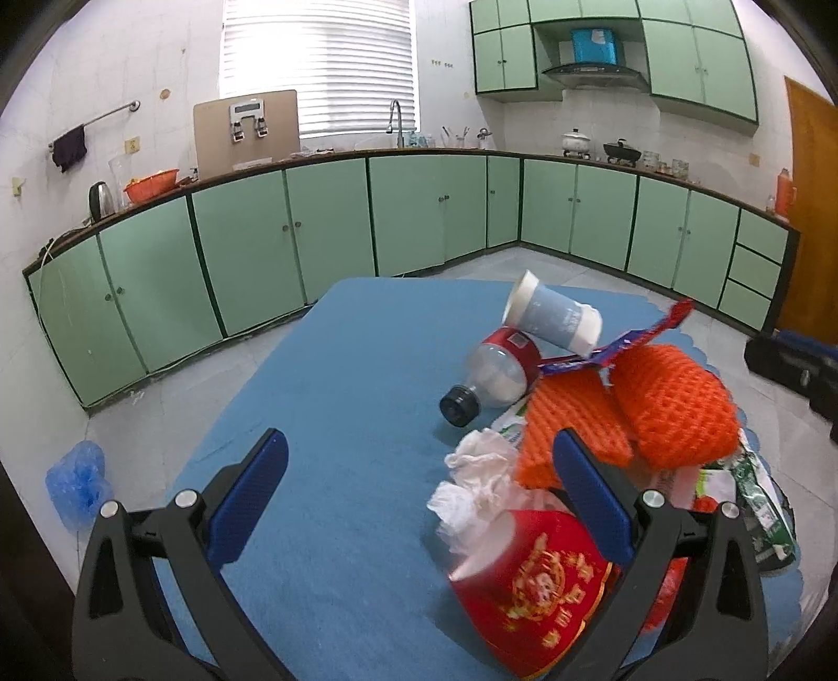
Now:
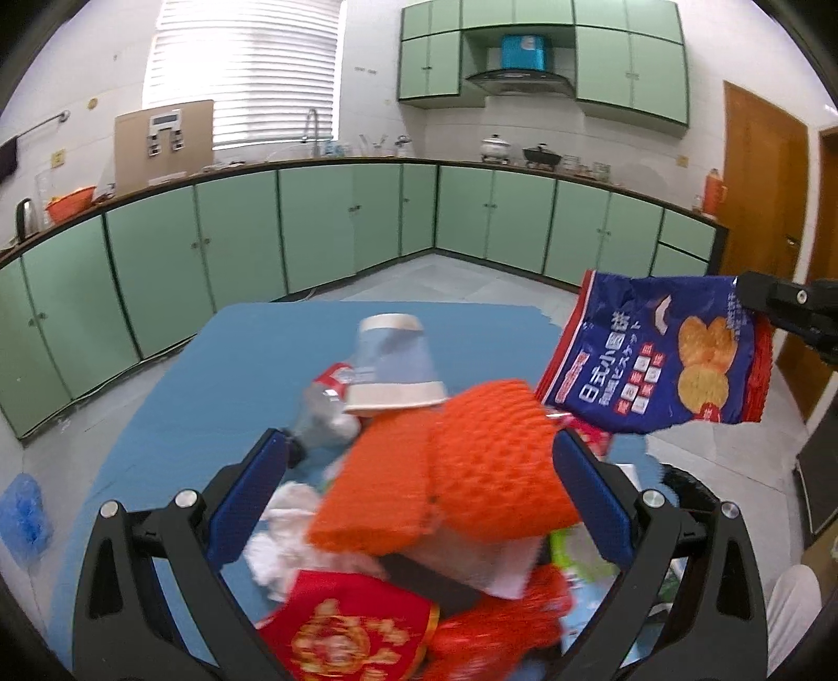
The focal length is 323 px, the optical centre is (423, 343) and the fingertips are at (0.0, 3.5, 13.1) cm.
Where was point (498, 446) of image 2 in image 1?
[680, 385]
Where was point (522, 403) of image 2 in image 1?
[684, 359]
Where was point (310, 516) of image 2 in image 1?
[505, 460]
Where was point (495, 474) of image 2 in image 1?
[683, 405]
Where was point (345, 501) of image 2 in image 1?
[546, 437]
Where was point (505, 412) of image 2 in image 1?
[674, 364]
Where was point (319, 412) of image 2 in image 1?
[490, 370]
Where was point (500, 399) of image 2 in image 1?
[667, 355]
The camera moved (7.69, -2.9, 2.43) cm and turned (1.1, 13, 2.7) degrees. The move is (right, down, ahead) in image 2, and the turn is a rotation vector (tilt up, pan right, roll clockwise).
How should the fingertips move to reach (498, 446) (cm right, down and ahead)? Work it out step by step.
In image 1: (680, 385)
Lens distortion: too large to triangulate
Depth by eye ≈ 14.8 cm
Right of the camera ≈ 3.7 cm
Down from the camera ≈ 5.0 cm
Offset = (right, down, depth) - fingertips = (3.7, 5.0, 14.8) - (0.0, 3.5, 13.1) = (3.7, 1.5, 1.7) cm
If I closed now, would that point be between the fingertips? no
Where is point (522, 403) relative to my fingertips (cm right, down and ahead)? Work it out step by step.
In image 1: (684, 359)
Lens distortion: too large to triangulate
Depth by eye ≈ 18.0 cm
Right of the camera ≈ 5.8 cm
Down from the camera ≈ 3.5 cm
Offset = (right, down, depth) - fingertips = (5.8, 3.5, 18.0) - (0.0, 3.5, 13.1) = (5.8, 0.0, 4.9) cm
If I closed now, would that point be between the fingertips? no
